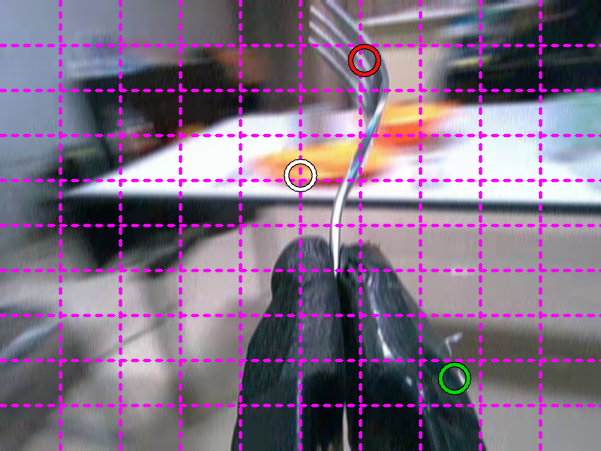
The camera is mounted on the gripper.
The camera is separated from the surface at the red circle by 11.4 cm.
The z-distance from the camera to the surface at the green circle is 6.0 cm.
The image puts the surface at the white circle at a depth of 57.7 cm.
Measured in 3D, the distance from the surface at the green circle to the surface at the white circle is 52.8 cm.
